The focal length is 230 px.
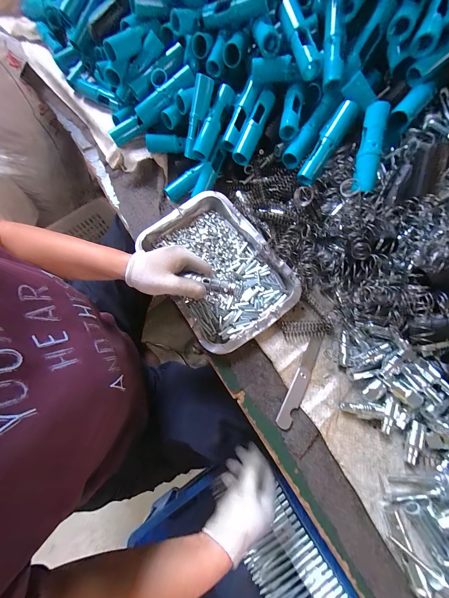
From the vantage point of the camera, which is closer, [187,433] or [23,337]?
[23,337]

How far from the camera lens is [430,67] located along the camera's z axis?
0.315 meters

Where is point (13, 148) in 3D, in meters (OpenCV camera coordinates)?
(-0.595, -0.426, 0.646)

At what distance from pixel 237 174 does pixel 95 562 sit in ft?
2.003

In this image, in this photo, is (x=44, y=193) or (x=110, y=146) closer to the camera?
(x=110, y=146)

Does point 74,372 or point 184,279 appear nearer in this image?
point 74,372

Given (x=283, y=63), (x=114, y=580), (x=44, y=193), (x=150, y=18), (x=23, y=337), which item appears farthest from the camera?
(x=44, y=193)

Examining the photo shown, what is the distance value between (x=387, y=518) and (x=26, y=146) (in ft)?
3.599

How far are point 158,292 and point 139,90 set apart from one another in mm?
413

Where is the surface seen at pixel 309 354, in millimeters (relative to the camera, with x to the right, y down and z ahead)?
(131, 85, 351)

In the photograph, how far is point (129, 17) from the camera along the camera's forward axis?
413 millimetres

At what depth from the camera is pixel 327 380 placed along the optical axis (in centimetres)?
34.0

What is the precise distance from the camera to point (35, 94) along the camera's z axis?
593 millimetres

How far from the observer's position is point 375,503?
11.29 inches

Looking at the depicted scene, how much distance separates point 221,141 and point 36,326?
39.5cm

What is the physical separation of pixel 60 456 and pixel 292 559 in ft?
1.640

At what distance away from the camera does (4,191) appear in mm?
733

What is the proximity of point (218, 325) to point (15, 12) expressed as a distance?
100.8cm

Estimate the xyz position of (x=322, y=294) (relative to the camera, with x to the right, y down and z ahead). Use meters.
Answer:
(0.167, -0.007, 0.390)

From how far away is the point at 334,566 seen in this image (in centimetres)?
40.4

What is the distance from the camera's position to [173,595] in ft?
0.840

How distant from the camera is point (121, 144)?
1.497 feet

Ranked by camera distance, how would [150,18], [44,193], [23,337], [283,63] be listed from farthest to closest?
[44,193] > [150,18] > [283,63] > [23,337]
